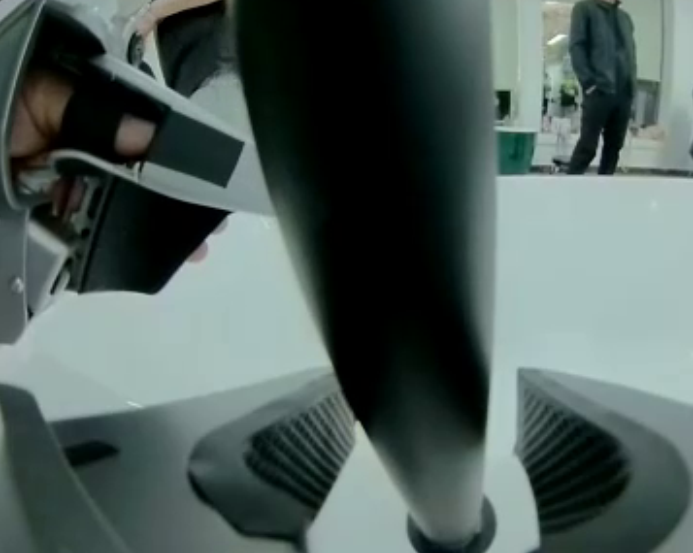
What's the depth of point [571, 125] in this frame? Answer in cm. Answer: It's 210.4 cm away.
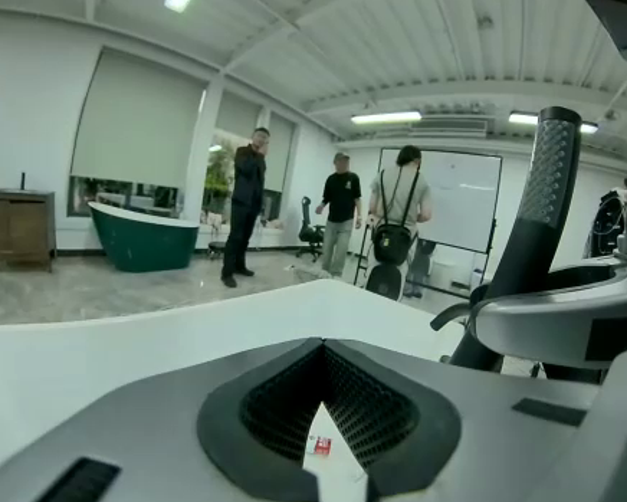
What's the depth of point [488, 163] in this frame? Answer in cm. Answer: It's 146.1 cm away.
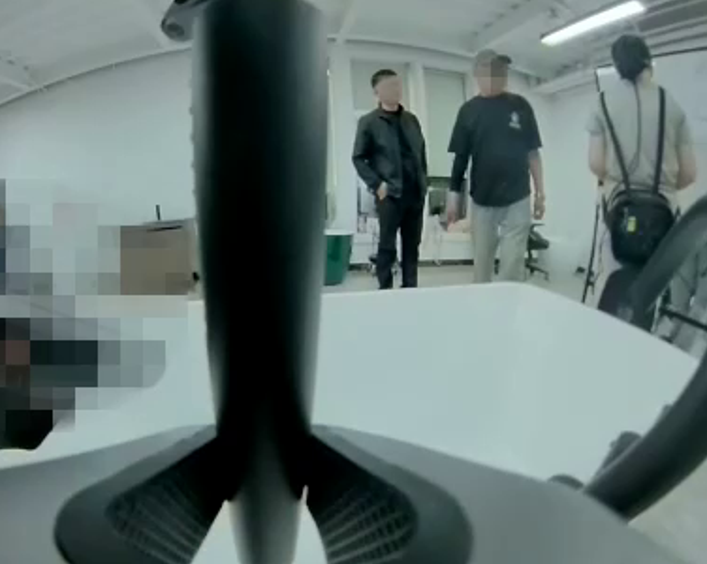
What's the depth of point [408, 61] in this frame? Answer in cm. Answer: It's 286.8 cm away.
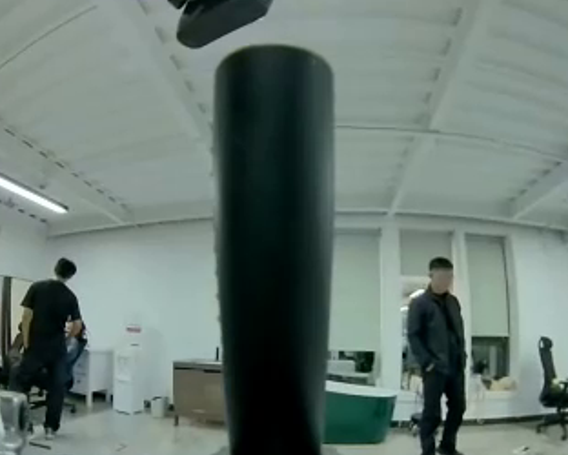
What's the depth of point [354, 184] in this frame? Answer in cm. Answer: It's 318.4 cm away.
